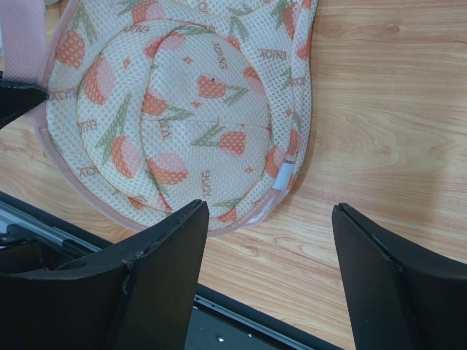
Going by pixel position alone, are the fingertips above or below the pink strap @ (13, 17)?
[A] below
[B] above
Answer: A
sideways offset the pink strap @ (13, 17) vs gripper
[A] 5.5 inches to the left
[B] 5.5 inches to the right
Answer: A
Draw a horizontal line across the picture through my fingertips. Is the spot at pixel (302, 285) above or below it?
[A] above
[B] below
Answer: B
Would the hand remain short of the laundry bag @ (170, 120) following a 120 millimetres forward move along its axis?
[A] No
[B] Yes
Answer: A
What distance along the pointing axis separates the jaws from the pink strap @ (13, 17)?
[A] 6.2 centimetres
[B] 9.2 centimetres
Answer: B
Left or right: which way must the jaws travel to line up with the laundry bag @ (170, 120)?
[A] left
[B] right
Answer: A
